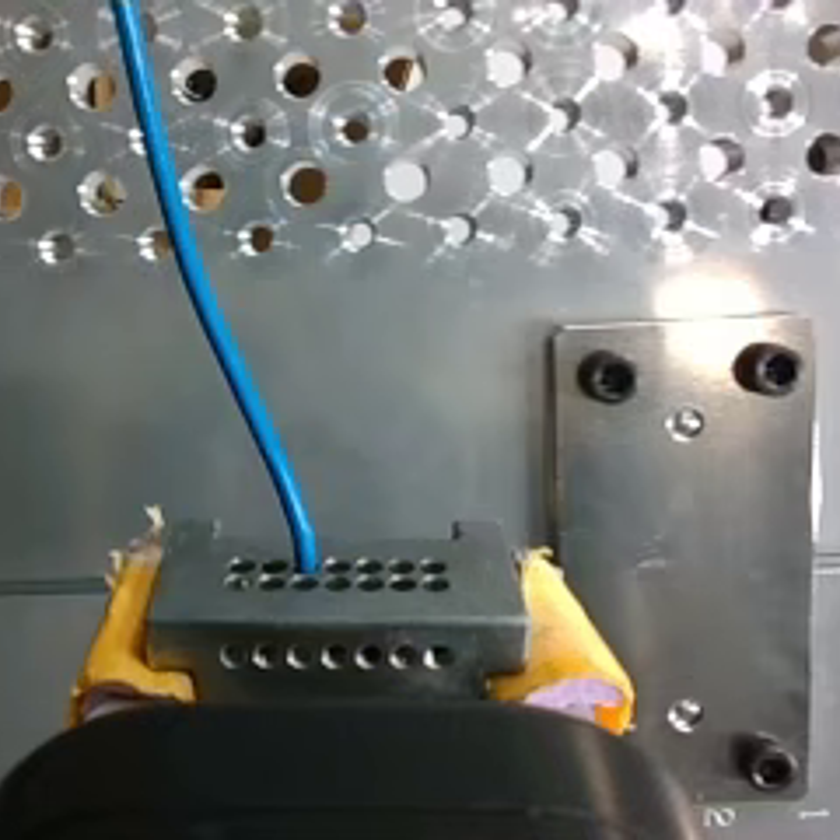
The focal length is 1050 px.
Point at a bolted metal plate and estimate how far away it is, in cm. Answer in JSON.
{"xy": [680, 540], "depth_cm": 21.2}
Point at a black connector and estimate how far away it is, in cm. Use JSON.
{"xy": [334, 607], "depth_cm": 11.5}
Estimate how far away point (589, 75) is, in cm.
20.2
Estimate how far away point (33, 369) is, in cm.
21.4
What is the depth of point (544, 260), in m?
0.21
